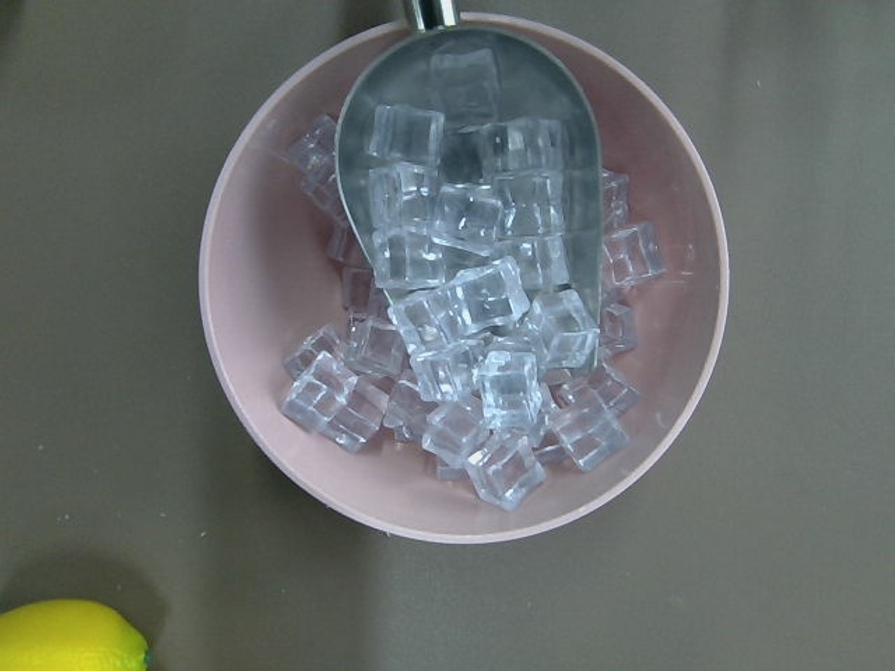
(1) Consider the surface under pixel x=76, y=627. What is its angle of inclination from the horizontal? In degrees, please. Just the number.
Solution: 83
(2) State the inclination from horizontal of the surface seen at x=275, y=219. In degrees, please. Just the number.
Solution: 74
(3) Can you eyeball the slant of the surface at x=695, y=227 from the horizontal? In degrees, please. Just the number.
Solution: 77
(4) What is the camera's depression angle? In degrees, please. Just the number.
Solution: 88
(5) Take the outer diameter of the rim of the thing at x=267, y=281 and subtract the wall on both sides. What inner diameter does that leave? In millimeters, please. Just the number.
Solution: 192
